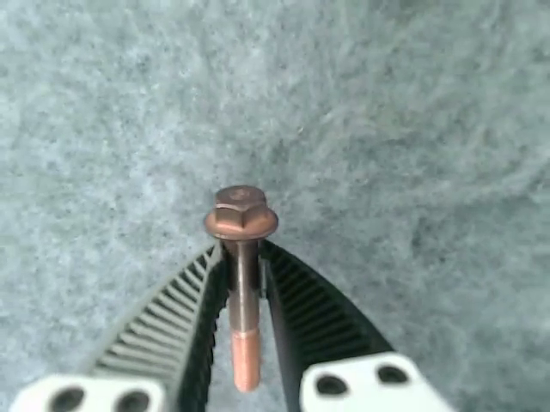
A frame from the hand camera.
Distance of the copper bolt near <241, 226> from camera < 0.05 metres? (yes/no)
no

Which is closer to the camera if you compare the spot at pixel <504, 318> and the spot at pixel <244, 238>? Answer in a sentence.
Of the spot at pixel <244, 238> and the spot at pixel <504, 318>, the one nearer the lens is the spot at pixel <244, 238>.

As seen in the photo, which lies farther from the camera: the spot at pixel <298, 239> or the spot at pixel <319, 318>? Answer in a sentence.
Of the spot at pixel <298, 239> and the spot at pixel <319, 318>, the more remote from the camera is the spot at pixel <298, 239>.

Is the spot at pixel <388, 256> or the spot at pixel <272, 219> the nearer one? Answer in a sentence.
Between the spot at pixel <388, 256> and the spot at pixel <272, 219>, the lens is nearest to the spot at pixel <272, 219>.

